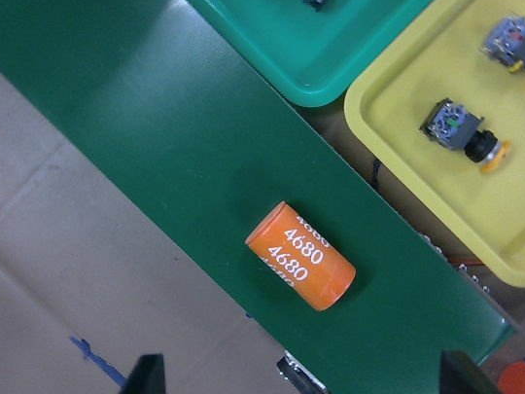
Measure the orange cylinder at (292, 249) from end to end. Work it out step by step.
Actual size ≈ 8.4 cm
Edge pixels: (262, 221), (342, 294)
Size in the image = √((342 − 262)² + (294 − 221)²) = 108 px
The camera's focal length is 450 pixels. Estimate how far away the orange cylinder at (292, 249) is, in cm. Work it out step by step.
Distance from the camera = focal length × actual size / size in the image = 450 × 8.4 / 108 = 35.0 cm
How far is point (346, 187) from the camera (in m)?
0.374
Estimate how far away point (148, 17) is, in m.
0.360
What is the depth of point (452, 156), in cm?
44.2
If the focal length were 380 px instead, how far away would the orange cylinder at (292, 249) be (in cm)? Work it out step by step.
Distance from the camera = focal length × actual size / size in the image = 380 × 8.4 / 108 = 29.6 cm
